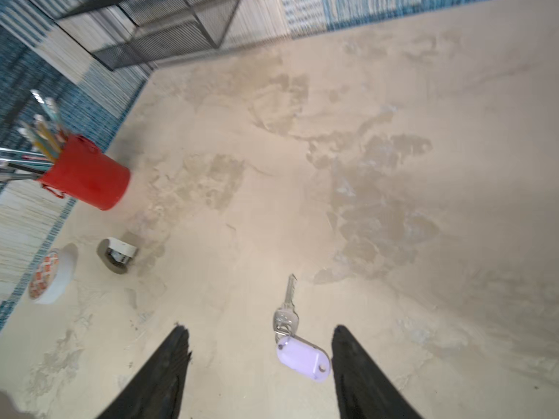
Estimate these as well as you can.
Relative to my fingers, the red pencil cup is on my left.
